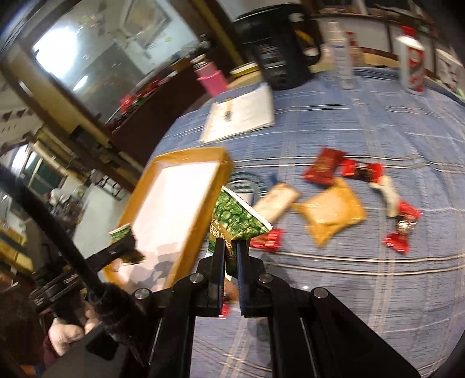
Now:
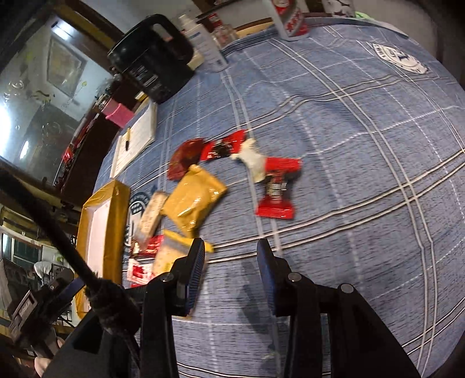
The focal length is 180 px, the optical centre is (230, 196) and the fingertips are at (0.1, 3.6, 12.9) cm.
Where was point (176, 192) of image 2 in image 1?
[323, 198]
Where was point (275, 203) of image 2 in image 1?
[401, 239]
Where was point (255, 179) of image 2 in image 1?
[388, 213]
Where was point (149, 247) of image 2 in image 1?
[263, 238]
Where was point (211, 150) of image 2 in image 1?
[352, 169]
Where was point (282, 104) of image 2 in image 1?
[409, 157]
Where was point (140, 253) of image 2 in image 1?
[251, 241]
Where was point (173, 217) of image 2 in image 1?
[313, 221]
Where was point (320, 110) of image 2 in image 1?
[434, 177]
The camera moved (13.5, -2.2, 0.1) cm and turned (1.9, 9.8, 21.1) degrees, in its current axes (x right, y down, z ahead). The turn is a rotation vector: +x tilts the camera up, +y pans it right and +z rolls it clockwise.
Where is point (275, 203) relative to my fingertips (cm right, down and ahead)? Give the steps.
Match in image 1: (401, 239)
Lens distortion: too large to triangulate
Depth ≈ 16.0 cm
Right of the camera = (x − centre x) × depth / focal length = (275 − 230) × 16.0 / 180 = 4.0 cm
Down from the camera = (y − centre y) × depth / focal length = (203 − 196) × 16.0 / 180 = 0.6 cm
From the fingertips = (right, down, depth) − fingertips = (4.0, 0.6, 16.0) − (0.1, 3.6, 12.9) = (3.9, -3.0, 3.1) cm
Is that point where the fingertips would close? no
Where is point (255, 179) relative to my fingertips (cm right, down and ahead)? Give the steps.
Match in image 1: (388, 213)
Lens distortion: too large to triangulate
Depth ≈ 18.4 cm
Right of the camera = (x − centre x) × depth / focal length = (255 − 230) × 18.4 / 180 = 2.6 cm
Down from the camera = (y − centre y) × depth / focal length = (179 − 196) × 18.4 / 180 = -1.7 cm
From the fingertips = (right, down, depth) − fingertips = (2.6, -1.7, 18.4) − (0.1, 3.6, 12.9) = (2.5, -5.3, 5.5) cm
Is that point where the fingertips would close? no
